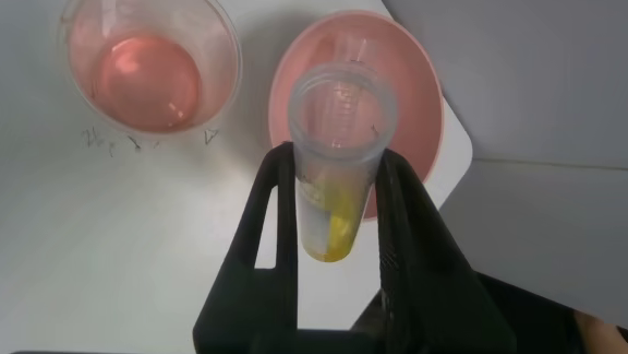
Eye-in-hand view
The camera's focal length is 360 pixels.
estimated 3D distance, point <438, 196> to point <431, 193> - 12 millimetres.
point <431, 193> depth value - 394 millimetres.
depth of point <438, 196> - 400 millimetres.
